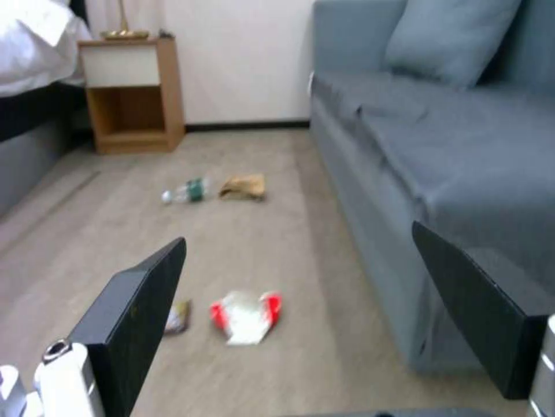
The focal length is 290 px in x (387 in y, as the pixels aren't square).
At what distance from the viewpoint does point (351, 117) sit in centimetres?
76.9

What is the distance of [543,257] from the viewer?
1.254ft

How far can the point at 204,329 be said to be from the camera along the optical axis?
0.631m

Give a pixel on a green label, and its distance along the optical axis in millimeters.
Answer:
(187,191), 1098 millimeters

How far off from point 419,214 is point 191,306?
1.721 ft

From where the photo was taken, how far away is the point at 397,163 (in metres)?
0.511

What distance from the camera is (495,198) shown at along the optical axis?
37.6 centimetres

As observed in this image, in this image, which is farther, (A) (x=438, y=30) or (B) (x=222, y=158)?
(B) (x=222, y=158)

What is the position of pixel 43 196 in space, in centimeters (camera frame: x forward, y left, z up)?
(116.7, 96.5, 2.7)

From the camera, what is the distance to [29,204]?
111.4cm

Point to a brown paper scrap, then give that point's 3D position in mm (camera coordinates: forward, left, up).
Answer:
[244, 186], at (1112, 127, 54)

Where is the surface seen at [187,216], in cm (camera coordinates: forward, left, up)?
(102.7, 32.2, -3.2)

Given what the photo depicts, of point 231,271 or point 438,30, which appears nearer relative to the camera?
point 231,271

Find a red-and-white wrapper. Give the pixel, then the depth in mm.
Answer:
(247, 314), 622 mm

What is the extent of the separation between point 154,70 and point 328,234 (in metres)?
1.102

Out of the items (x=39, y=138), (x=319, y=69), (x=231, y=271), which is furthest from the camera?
(x=319, y=69)

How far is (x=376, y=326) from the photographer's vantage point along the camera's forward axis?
629 mm

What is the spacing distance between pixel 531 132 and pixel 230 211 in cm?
84.6

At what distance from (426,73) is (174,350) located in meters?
1.185

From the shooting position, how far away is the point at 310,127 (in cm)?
180.6
